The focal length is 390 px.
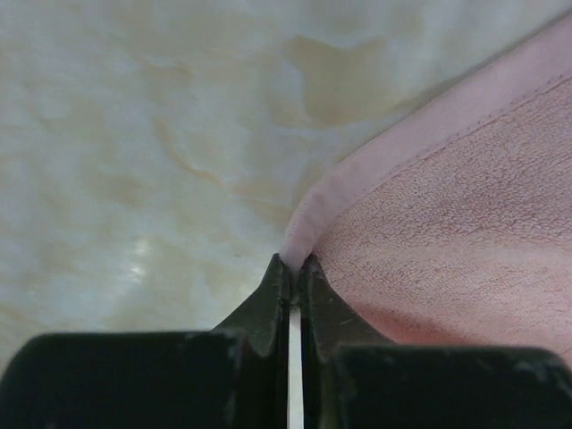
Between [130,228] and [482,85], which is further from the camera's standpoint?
[130,228]

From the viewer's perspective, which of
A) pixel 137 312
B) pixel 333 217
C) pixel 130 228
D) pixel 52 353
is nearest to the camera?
pixel 52 353

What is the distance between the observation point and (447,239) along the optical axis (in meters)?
0.140

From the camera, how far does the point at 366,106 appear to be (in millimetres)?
129

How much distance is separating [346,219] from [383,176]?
22 millimetres

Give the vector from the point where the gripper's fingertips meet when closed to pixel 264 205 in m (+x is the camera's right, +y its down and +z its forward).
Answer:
(-0.012, -0.023, 0.004)

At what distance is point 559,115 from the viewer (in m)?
0.115

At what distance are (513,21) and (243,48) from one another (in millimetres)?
82

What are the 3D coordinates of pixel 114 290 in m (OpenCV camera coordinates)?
(-0.083, 0.037, 0.190)

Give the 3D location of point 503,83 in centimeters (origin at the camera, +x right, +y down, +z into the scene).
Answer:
(6.6, -4.0, 11.4)

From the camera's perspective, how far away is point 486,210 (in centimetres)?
13.2

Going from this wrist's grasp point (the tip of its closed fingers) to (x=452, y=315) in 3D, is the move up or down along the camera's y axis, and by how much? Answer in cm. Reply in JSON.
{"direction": "down", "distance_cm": 2.2}

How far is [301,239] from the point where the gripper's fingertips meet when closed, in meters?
0.010

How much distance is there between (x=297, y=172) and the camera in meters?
0.144

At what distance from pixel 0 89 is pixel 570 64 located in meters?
0.196

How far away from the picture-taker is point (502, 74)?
0.113 m

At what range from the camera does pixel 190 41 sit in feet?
0.423

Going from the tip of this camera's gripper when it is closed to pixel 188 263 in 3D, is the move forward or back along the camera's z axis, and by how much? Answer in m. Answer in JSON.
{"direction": "forward", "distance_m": 0.025}

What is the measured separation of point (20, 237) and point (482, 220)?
0.660 ft

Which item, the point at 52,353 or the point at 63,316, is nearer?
the point at 52,353

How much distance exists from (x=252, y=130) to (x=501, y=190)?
0.291 ft

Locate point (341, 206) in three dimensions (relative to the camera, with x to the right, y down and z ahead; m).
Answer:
(0.021, -0.003, 0.144)

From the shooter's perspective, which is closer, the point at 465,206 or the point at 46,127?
the point at 465,206

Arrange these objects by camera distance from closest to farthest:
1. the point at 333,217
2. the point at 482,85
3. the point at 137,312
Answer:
1. the point at 482,85
2. the point at 333,217
3. the point at 137,312

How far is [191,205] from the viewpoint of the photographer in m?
0.159

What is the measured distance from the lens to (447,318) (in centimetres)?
15.8

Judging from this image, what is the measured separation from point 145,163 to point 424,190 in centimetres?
10.6
